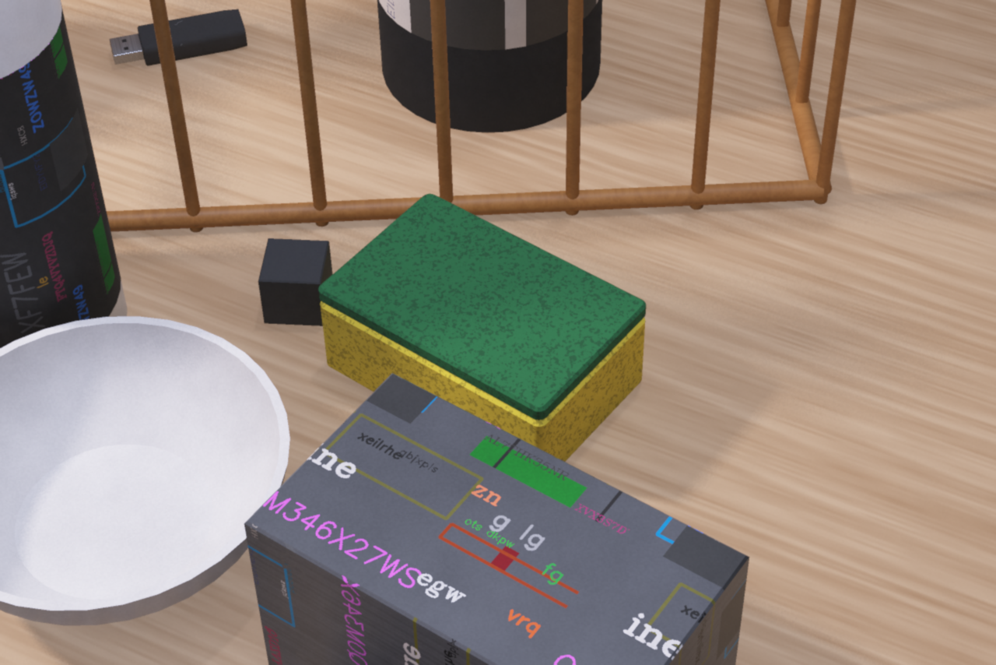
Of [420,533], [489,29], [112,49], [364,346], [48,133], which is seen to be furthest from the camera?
[112,49]

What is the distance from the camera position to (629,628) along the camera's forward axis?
0.495 m

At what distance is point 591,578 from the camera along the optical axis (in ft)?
1.660

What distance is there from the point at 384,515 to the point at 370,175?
235mm

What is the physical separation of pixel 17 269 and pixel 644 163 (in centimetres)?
24.4

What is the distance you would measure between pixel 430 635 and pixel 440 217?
0.645 ft

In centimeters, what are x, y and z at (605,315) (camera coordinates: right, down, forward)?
(3.5, -0.5, 62.2)

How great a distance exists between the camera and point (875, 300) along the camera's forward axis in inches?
26.74

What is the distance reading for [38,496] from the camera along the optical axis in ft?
2.026

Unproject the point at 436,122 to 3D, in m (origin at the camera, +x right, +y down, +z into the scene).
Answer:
(-0.022, -0.074, 0.678)

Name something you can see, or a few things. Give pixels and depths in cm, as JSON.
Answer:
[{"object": "bowl", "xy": [128, 466], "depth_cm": 62.6}, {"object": "block", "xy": [293, 280], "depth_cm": 65.9}]

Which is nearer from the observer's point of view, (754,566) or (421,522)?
(421,522)

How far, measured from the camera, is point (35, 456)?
0.624m

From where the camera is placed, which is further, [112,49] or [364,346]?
[112,49]

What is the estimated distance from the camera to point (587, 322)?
0.620m

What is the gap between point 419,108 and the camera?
2.458ft

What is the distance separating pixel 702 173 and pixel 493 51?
0.297ft

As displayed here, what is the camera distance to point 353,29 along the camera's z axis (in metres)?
0.792
